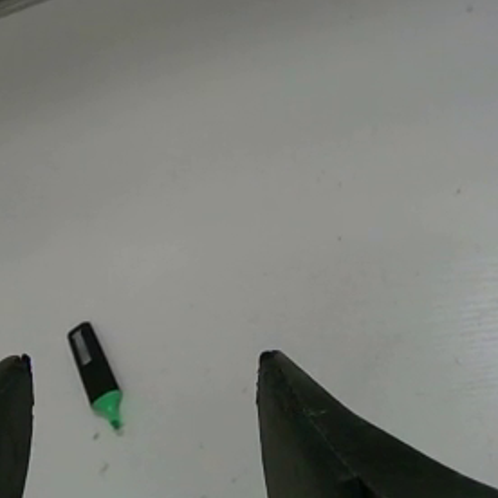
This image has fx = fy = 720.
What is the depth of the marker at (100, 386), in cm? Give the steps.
True span ≈ 9.4 cm
Edges: (75, 328), (120, 431)
Apparent span = sqrt((120 - 75)^2 + (431 - 328)^2) = 112 px
Depth = focal length * true span / apparent span = 720 * 9.4 / 112 = 60.4 cm
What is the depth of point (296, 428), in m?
0.102
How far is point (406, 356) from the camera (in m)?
0.468
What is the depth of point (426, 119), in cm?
52.3
